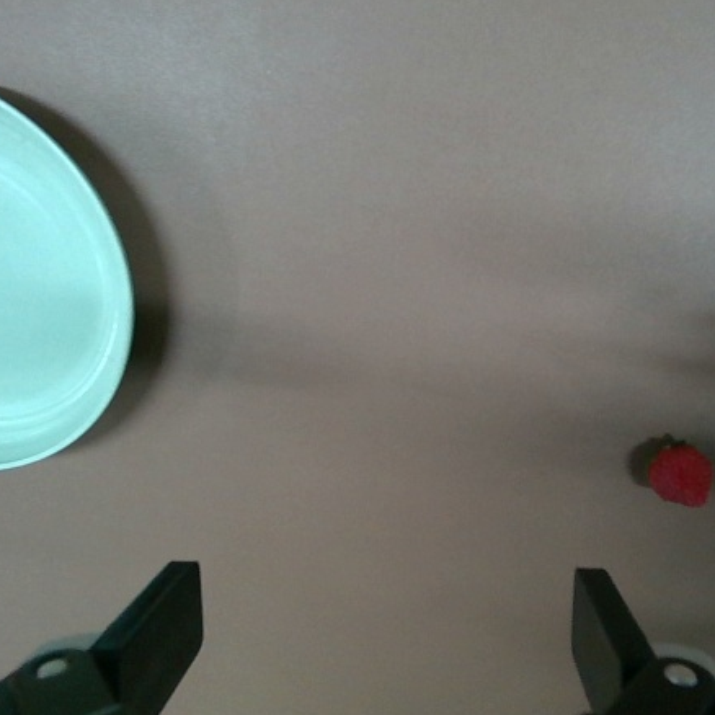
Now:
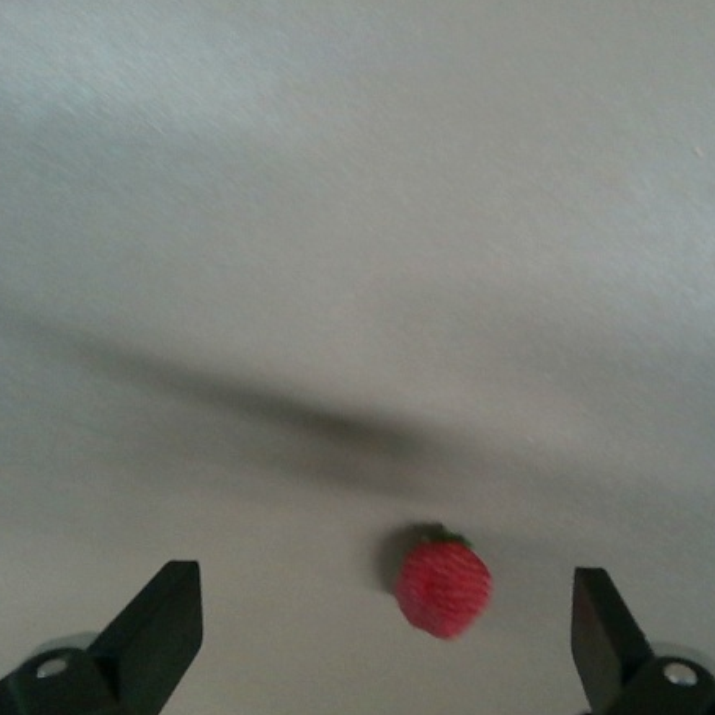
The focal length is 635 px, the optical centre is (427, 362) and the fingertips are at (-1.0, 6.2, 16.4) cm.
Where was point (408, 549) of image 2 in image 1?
[653, 454]
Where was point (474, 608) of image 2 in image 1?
[707, 486]
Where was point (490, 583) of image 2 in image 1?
[707, 472]
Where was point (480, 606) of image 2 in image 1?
[711, 484]
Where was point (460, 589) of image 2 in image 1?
[697, 475]
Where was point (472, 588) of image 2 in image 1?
[704, 474]
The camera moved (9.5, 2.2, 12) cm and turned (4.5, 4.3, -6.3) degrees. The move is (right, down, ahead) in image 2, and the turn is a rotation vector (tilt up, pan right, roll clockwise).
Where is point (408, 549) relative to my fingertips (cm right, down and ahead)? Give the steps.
Same point in image 1: (653, 454)
Lens distortion: small
Without the rotation = (653, 454) rotated by (-4.5, -4.3, 6.3) degrees = (590, 524)
Parallax in x = 590 − 408 = 182 px
Pixels from centre = 590 − 427 = 163 px
Depth = (focal length × move right − pixels from centre × move ahead) ÷ parallax = (635 × 9.5 − 163 × 12) ÷ 182 = (6032.5 − 1956) ÷ 182 = 4076.5 ÷ 182 = 22.4 cm
Right of the camera = (x − centre x) × depth ÷ focal length = (408 − 427) × 22.4 ÷ 635 = -0.7 cm
Down from the camera = (y − centre y) × depth ÷ focal length = (549 − 362) × 22.4 ÷ 635 = 6.6 cm
Offset = (right, down, depth) − fingertips = (-0.7, 6.6, 22.4) − (-1.0, 6.2, 16.4) = (0.3, 0.4, 6.0) cm
Between the fingers? no
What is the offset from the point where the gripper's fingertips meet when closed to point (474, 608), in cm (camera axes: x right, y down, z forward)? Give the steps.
Same point in image 1: (707, 486)
Lens distortion: small
Without the rotation = (707, 486) rotated by (-4.5, -4.3, 6.3) degrees = (639, 562)
Parallax in x = 639 − 474 = 165 px
Pixels from centre = 639 − 427 = 212 px
Depth = (focal length × move right − pixels from centre × move ahead) ÷ parallax = (635 × 9.5 − 212 × 12) ÷ 165 = (6032.5 − 2544) ÷ 165 = 3488.5 ÷ 165 = 21.1 cm
Right of the camera = (x − centre x) × depth ÷ focal length = (474 − 427) × 21.1 ÷ 635 = 1.6 cm
Down from the camera = (y − centre y) × depth ÷ focal length = (608 − 362) × 21.1 ÷ 635 = 8.2 cm
Offset = (right, down, depth) − fingertips = (1.6, 8.2, 21.1) − (-1.0, 6.2, 16.4) = (2.6, 2.0, 4.7) cm
Between the fingers? no
